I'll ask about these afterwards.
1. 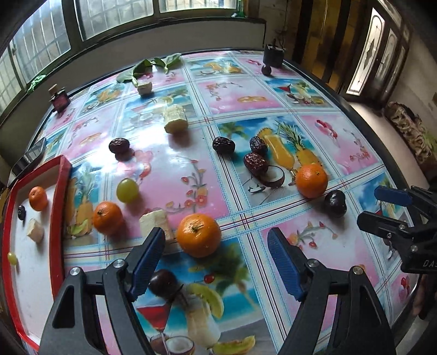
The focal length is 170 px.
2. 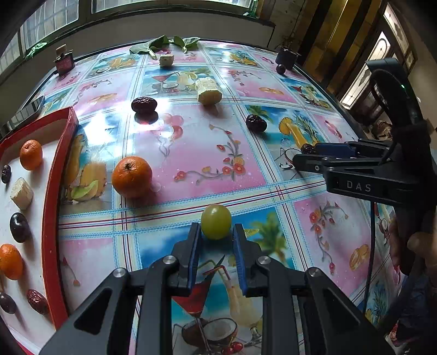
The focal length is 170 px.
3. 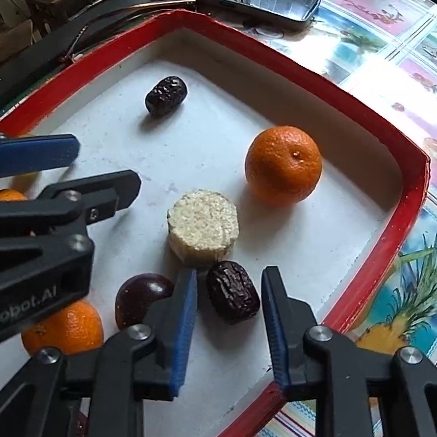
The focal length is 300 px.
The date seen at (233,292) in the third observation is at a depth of 12 centimeters.
